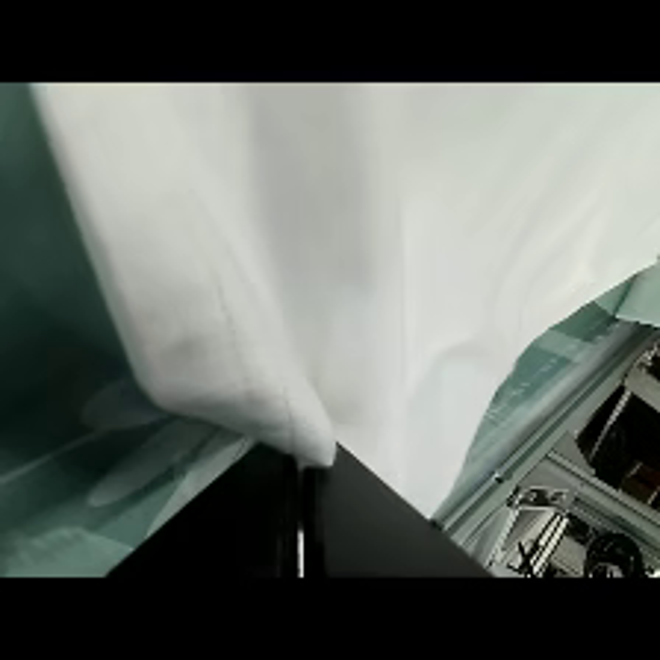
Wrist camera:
Question: please estimate depth for the spot at pixel <33, 169>
A rough figure will do.
Answer: 88 millimeters.

Question: how far the spot at pixel <81, 260> from the spot at pixel <63, 428>
A rough figure will do.
Answer: 31 millimeters.

Question: Is the spot at pixel <81, 260> more than 200 millimeters from where the picture was taken? (Y/N)
Answer: N.

Question: Quick one: depth of the spot at pixel <552, 487>? A rough figure will do.
Answer: 476 millimeters.

Question: Which is at less depth: the spot at pixel <63, 428> or the spot at pixel <587, 475>?
Answer: The spot at pixel <63, 428>.

Question: Given 66 millimeters, is the spot at pixel <101, 302> nearer the camera than that? (Y/N)
Answer: N.

